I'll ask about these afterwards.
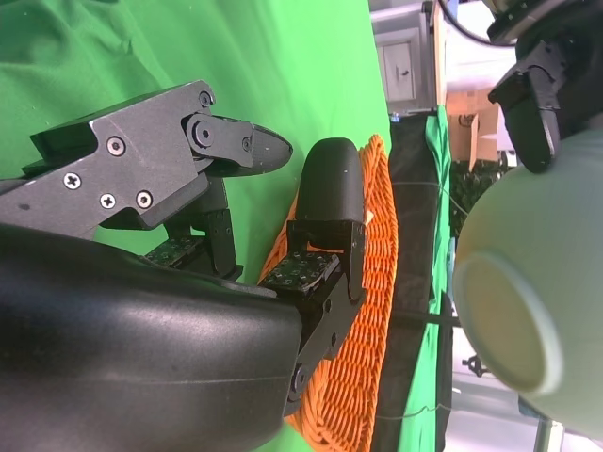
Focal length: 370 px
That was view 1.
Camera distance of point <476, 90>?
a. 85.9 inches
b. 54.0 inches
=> a. 85.9 inches
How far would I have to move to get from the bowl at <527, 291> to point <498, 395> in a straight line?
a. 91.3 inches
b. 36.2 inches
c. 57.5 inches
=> c. 57.5 inches
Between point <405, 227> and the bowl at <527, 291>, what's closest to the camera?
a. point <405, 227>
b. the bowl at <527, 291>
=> b. the bowl at <527, 291>
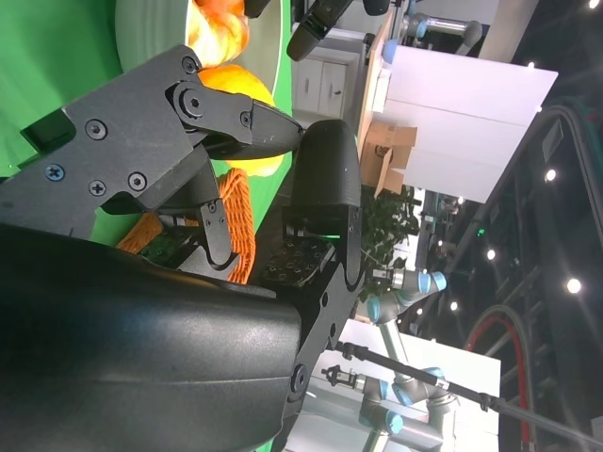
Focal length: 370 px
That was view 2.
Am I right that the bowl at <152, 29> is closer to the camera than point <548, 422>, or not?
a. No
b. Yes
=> b. Yes
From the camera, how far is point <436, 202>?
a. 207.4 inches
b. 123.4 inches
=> a. 207.4 inches
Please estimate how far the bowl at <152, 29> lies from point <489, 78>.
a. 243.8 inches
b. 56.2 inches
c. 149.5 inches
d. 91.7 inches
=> d. 91.7 inches
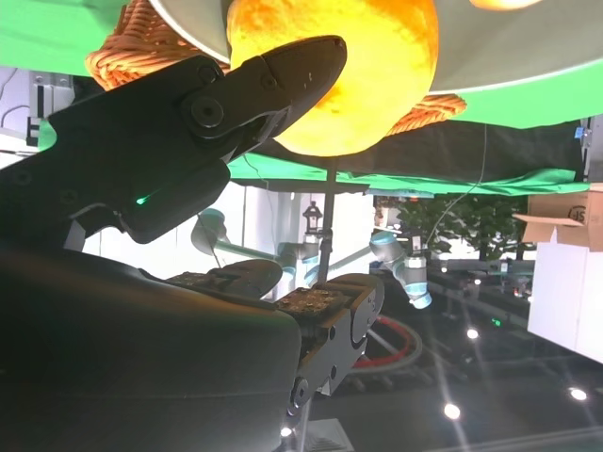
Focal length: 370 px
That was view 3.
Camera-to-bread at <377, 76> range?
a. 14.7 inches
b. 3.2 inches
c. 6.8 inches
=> c. 6.8 inches
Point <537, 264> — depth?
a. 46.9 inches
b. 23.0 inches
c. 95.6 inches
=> c. 95.6 inches
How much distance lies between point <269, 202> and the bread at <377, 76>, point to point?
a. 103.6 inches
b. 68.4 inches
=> b. 68.4 inches
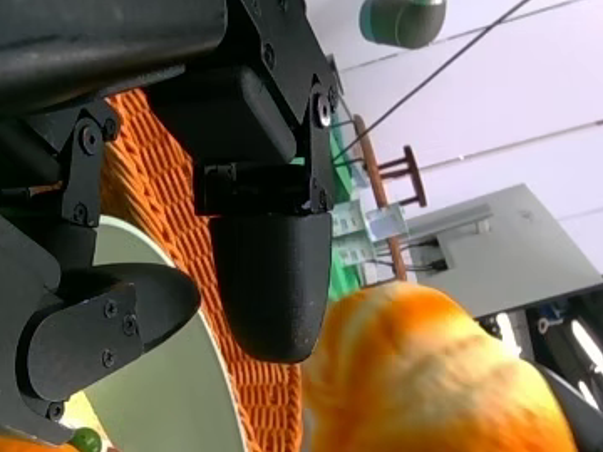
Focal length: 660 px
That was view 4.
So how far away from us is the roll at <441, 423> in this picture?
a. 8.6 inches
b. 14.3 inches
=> a. 8.6 inches
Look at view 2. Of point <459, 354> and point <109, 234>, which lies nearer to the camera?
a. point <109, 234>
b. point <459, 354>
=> a. point <109, 234>
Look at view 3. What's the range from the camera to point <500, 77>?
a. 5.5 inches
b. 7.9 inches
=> b. 7.9 inches
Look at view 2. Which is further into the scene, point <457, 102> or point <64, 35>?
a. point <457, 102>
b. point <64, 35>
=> a. point <457, 102>
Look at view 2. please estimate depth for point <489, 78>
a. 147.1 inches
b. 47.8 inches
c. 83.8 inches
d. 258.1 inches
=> c. 83.8 inches
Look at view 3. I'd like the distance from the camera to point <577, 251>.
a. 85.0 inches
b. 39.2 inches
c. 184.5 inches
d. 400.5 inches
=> a. 85.0 inches
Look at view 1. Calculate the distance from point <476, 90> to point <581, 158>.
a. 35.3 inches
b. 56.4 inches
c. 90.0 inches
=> c. 90.0 inches
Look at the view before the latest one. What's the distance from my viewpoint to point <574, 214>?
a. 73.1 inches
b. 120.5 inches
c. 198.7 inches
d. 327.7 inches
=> a. 73.1 inches
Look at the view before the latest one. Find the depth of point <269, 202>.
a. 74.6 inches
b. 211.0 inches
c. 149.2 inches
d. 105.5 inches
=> a. 74.6 inches
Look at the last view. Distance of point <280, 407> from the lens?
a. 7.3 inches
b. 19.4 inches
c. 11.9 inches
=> b. 19.4 inches
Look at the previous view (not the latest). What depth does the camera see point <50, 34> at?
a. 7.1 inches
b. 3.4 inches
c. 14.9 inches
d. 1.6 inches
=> c. 14.9 inches
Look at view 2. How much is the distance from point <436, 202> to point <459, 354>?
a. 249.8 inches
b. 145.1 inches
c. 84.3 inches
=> b. 145.1 inches
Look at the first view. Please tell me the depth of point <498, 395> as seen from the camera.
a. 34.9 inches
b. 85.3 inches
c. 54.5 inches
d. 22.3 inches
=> c. 54.5 inches
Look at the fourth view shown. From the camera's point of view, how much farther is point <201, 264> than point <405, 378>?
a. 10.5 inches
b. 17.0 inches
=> a. 10.5 inches
